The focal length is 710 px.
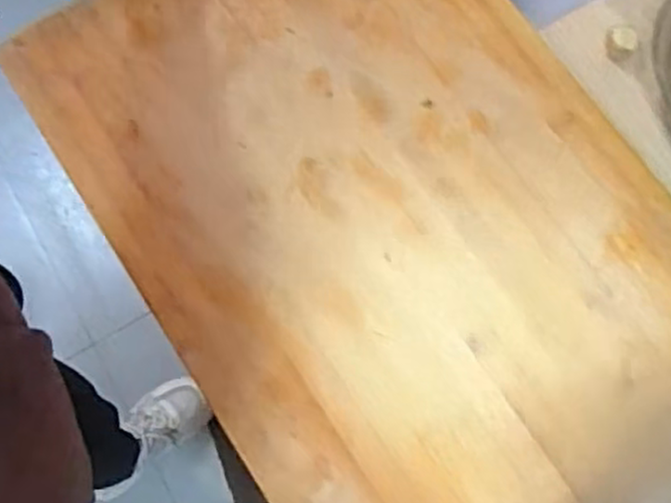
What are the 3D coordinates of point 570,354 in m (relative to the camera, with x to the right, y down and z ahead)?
(0.166, 0.073, 0.486)

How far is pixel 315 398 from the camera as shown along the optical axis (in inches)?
19.48

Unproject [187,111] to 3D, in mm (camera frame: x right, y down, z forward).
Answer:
(-109, -105, 551)

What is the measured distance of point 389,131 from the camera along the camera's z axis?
542 mm

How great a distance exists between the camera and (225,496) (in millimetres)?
1188

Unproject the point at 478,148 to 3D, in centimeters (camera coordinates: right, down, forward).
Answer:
(11.0, -7.8, 53.0)

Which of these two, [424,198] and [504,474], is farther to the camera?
[424,198]

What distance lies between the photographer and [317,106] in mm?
551

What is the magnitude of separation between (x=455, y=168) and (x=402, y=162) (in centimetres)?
4.0

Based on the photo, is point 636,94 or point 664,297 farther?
point 636,94

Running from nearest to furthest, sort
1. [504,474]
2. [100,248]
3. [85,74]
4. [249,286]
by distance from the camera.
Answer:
[504,474] → [249,286] → [85,74] → [100,248]

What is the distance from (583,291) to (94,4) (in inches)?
17.47

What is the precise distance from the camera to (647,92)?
0.556 meters

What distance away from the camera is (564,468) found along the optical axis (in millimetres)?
470

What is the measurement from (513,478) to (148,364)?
918mm

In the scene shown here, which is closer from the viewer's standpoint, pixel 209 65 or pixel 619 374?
pixel 619 374

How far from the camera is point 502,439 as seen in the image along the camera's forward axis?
1.560ft

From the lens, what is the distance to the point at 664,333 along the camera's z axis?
488mm

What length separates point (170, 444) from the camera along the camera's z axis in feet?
3.816

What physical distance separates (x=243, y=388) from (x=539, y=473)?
211 mm

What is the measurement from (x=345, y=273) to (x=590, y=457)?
0.212m

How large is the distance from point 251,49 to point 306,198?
0.427 feet

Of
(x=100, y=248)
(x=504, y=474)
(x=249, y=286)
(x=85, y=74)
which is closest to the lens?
(x=504, y=474)
